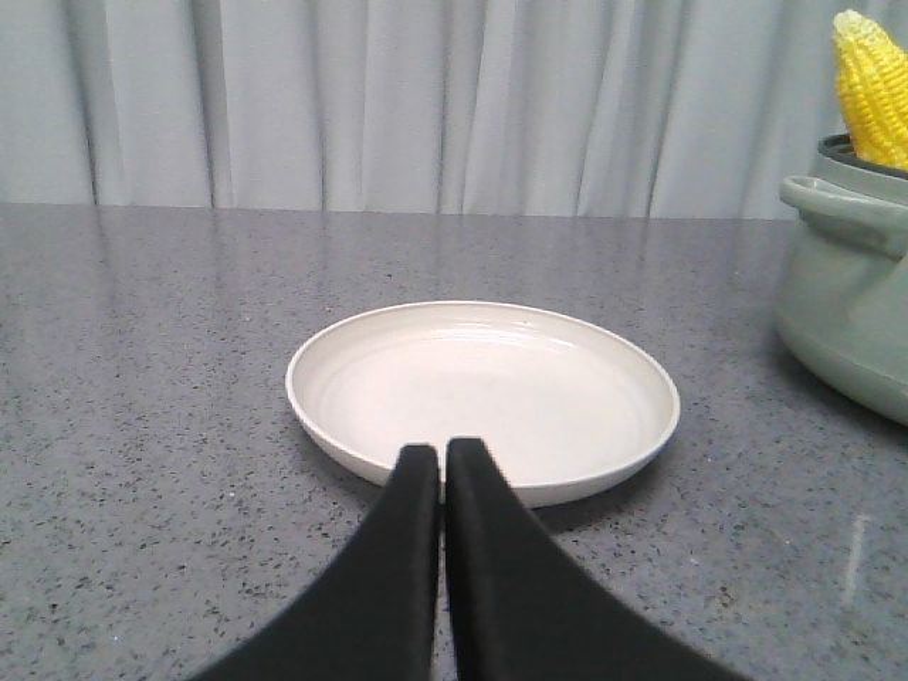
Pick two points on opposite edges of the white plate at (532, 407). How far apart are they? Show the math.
Physical size ≈ 18.8 cm
Opposite edges: (287, 371), (675, 428)
Size in pixels = √((675 − 287)² + (428 − 371)²) = 392 px
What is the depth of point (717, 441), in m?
0.362
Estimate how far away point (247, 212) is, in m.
0.763
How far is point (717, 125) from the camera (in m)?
0.776
